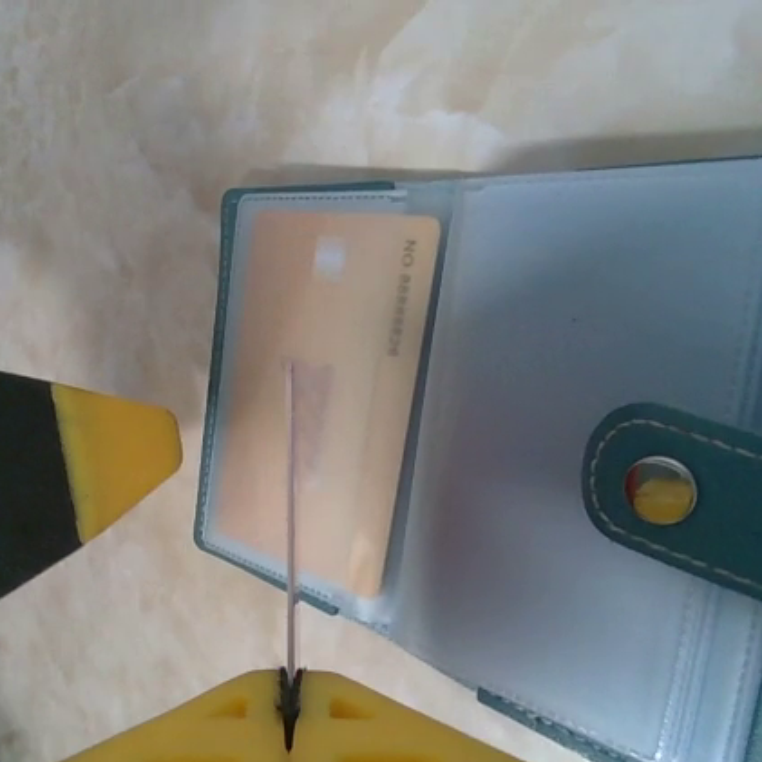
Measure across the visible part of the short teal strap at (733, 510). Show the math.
Actual size ≈ 2.0 cm
Edge pixels: (715, 581), (754, 434)
Size in the image = √((754 - 715)² + (581 - 434)²) = 152 px
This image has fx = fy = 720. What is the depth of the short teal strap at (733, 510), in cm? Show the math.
Depth = focal length · actual size / size in the image = 720 · 2.0 / 152 = 9.5 cm
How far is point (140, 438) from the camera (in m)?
0.173
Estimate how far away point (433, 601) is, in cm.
14.9
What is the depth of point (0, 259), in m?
0.349
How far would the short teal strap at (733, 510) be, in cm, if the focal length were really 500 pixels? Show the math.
Depth = focal length · actual size / size in the image = 500 · 2.0 / 152 = 6.6 cm
